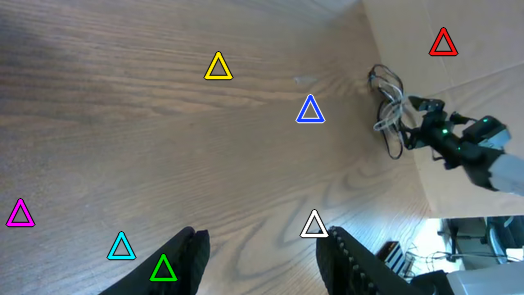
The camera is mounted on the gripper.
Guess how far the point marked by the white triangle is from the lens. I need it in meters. 0.49 metres
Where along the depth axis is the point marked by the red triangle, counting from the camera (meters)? 0.81 metres
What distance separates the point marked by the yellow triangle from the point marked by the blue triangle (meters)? 0.23 metres
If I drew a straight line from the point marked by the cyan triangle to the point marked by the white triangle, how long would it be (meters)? 0.32 metres
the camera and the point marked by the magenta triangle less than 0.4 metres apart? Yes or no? Yes
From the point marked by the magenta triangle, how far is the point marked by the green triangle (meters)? 0.25 metres
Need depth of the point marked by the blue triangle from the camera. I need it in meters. 0.56 metres
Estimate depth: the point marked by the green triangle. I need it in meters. 0.06 metres
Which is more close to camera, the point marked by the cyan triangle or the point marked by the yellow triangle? The point marked by the cyan triangle
